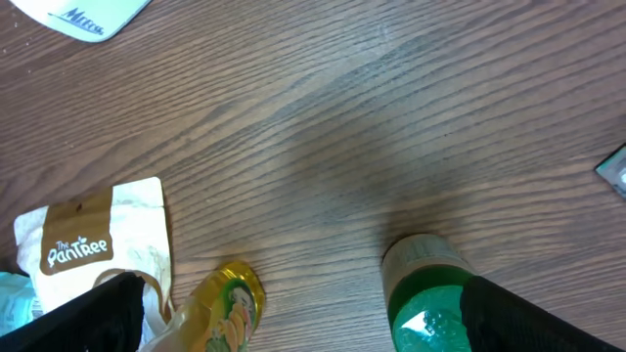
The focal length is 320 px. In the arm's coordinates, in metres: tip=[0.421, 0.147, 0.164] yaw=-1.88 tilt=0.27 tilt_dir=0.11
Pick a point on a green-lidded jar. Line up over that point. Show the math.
Green-lidded jar: at (426, 272)
Spot straight below the gripper: (334, 181)
Offset right in the image ≈ 0.059 m
Offset up in the image ≈ -0.041 m
Image right, in the arm's axes = (cos(yaw), sin(yaw)) = (cos(-1.88), sin(-1.88)) = (-0.304, -0.953)
Image up, in the arm's axes = (-sin(yaw), cos(yaw)) = (0.953, -0.304)
Move = offset right · image right + offset up · image up = 0.059 · (-0.304, -0.953) + (-0.041) · (0.953, -0.304) = (-0.057, -0.044) m
Goal = tip + move = (0.421, 0.147) + (-0.057, -0.044) = (0.364, 0.103) m
Length of the move = √((-0.057)² + (-0.044)²) = 0.072 m
Lined up before moving (within 0.02 m)? 0.072 ≥ 0.02, so no
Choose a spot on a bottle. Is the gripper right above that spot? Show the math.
Bottle: at (213, 323)
Spot straight below the gripper: (334, 181)
Offset right in the image ≈ -0.077 m
Offset up in the image ≈ -0.085 m
Image right, in the arm's axes = (cos(yaw), sin(yaw)) = (cos(-1.88), sin(-1.88)) = (-0.304, -0.953)
Image up, in the arm's axes = (-sin(yaw), cos(yaw)) = (0.953, -0.304)
Move = offset right · image right + offset up · image up = -0.077 · (-0.304, -0.953) + (-0.085) · (0.953, -0.304) = (-0.058, 0.099) m
Goal = tip + move = (0.421, 0.147) + (-0.058, 0.099) = (0.363, 0.246) m
Length of the move = √((-0.058)² + 0.099²) = 0.115 m
Lined up (within 0.02 m)? 0.115 ≥ 0.02, so no
